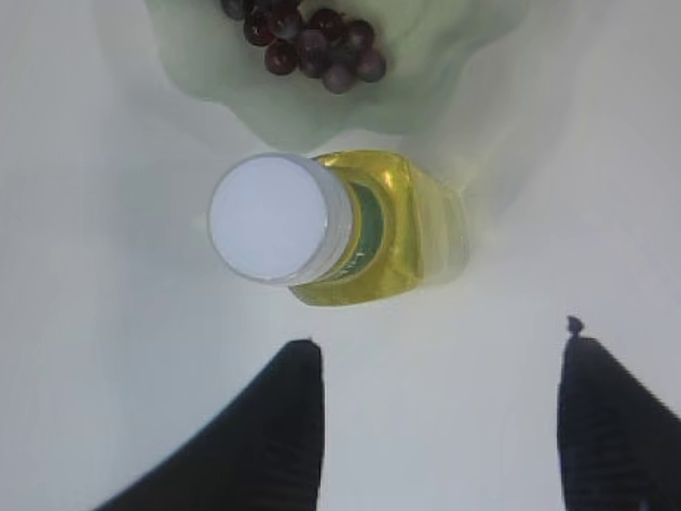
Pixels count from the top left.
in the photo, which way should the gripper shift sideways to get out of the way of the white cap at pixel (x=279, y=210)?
Right

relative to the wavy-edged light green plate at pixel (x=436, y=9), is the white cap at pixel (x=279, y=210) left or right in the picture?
Left

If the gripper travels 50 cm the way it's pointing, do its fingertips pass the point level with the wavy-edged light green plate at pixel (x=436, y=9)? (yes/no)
Yes

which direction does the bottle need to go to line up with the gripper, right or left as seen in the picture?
Right

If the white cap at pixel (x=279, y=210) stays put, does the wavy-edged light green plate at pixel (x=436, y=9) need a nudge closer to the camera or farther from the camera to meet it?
Closer

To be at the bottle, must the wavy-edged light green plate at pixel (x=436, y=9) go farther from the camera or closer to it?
Closer

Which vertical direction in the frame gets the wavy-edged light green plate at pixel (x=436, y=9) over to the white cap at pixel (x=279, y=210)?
Down

